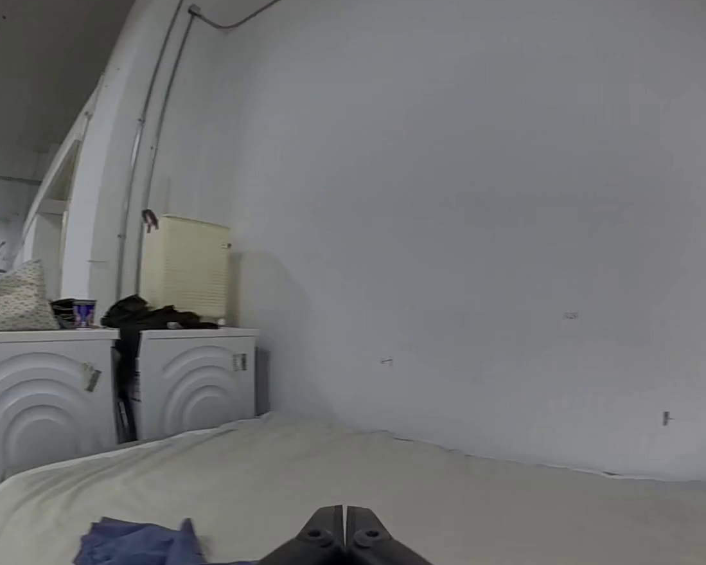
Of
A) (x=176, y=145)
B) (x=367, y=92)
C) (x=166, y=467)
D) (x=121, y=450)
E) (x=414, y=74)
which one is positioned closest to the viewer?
(x=166, y=467)

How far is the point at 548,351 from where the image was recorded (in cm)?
101.5

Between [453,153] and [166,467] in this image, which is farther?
[453,153]

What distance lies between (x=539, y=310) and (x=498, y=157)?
1.791 ft

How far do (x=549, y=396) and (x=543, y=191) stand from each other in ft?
2.162

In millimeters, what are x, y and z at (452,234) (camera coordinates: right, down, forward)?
(347, -174, 1256)

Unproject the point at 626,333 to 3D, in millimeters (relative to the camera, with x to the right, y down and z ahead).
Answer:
(814, 113, 886)

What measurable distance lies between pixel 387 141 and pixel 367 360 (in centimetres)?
89.7

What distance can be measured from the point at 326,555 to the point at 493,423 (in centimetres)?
117.1

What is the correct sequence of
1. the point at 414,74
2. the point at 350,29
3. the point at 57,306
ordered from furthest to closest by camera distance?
1. the point at 350,29
2. the point at 414,74
3. the point at 57,306

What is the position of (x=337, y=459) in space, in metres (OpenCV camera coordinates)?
(-0.043, 0.482, 0.914)

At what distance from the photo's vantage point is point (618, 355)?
0.888 meters

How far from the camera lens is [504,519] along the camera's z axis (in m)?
0.586

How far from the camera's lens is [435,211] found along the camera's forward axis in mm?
1303

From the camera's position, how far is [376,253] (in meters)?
1.421

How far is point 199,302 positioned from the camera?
160.1 centimetres

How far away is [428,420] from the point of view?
120.1 centimetres

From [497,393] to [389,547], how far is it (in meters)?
1.146

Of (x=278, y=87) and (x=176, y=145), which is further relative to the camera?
(x=176, y=145)

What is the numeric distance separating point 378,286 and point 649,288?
0.954m

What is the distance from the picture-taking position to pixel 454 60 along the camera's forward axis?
4.343ft

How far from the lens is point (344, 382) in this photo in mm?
1425
